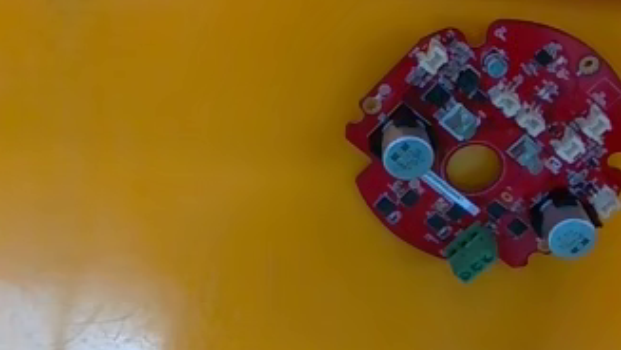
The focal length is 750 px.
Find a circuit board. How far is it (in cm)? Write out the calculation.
Pixel: (549, 113)
Edge pixels: (369, 205), (617, 77)
Size in pixels = sqrt((617 - 369)^2 + (205 - 77)^2) = 279 px
Physical size ≈ 9.1 cm
Distance = focal length * physical size / size in pixels = 750 * 9.1 / 279 = 24.5 cm
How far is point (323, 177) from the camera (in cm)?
26.3
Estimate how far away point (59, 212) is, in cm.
26.6
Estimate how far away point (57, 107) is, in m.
0.253
